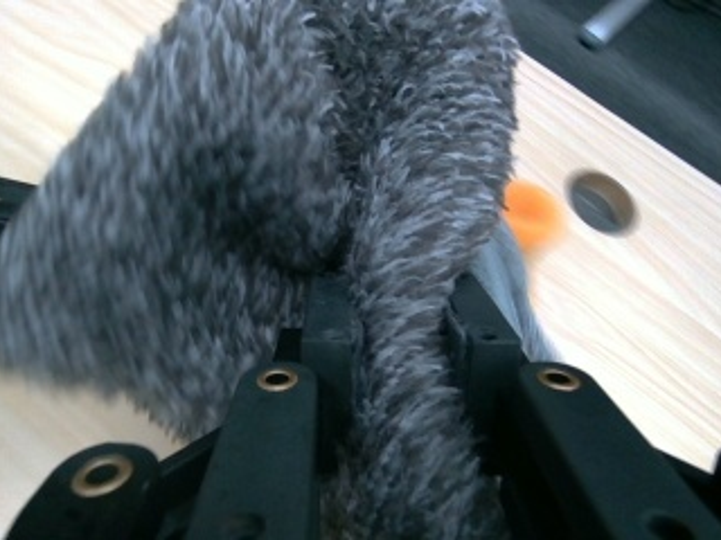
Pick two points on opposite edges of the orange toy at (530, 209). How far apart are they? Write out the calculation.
Real size ≈ 4.3 cm
Edges: (515, 181), (547, 241)
Size in pixels = sqrt((547 - 515)^2 + (241 - 181)^2) = 68 px
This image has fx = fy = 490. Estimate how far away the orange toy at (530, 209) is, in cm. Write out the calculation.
Distance from the camera = focal length * real size / size in pixels = 490 * 4.3 / 68 = 31.0 cm
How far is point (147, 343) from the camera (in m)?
0.10
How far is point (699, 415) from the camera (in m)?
0.27
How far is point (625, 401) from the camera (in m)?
0.26
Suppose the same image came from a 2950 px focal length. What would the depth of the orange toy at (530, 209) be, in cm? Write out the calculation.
Distance from the camera = focal length * real size / size in pixels = 2950 * 4.3 / 68 = 186.5 cm
